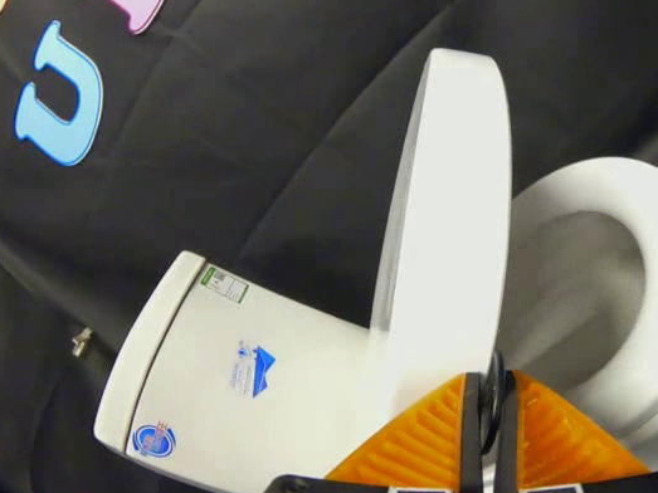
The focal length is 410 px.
The nearer to the camera, of the spot at pixel 237,81 and the raised toilet lid seen at 444,225, is the raised toilet lid seen at 444,225.
Relative to the camera, the spot at pixel 625,29 sits at a depth of 0.494 metres.
The depth at the spot at pixel 439,333 is 0.135 metres.
The distance from the spot at pixel 179,247 to the raised toilet lid seen at 444,225 is 0.834 metres.
The spot at pixel 195,232 has a depth from the camera of 0.853 metres.
The estimated depth of the spot at pixel 179,247 from the camera is 0.879 metres.
Along the camera's viewing axis, the spot at pixel 306,440 is 0.403 metres out.
The spot at pixel 365,235 sits 0.812 metres from the camera.
